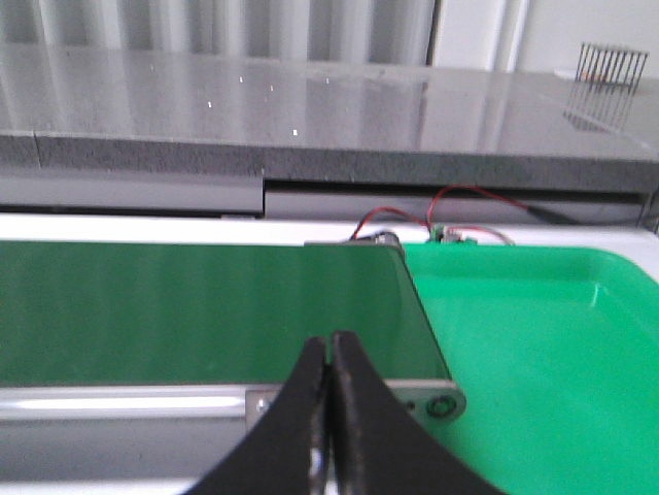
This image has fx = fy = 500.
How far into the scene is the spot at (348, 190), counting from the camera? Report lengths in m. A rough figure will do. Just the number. 0.56
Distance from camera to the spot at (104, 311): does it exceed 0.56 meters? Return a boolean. false
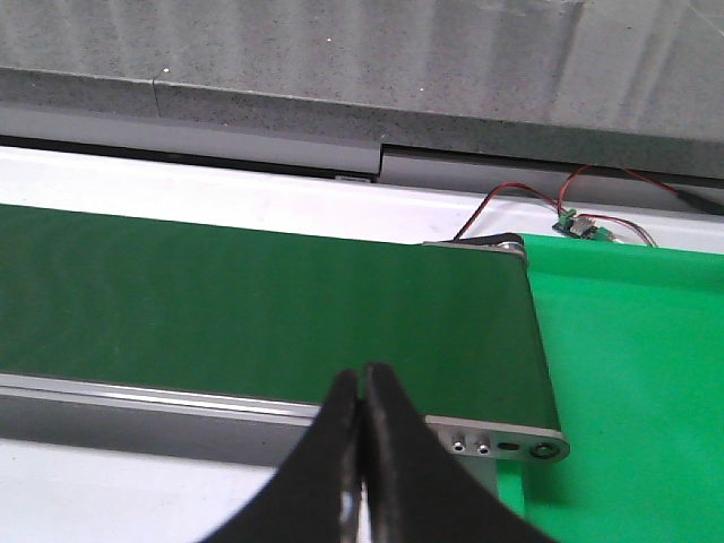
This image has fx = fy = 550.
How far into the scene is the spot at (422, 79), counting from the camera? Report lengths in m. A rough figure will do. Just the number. 0.56
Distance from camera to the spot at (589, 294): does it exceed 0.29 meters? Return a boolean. true
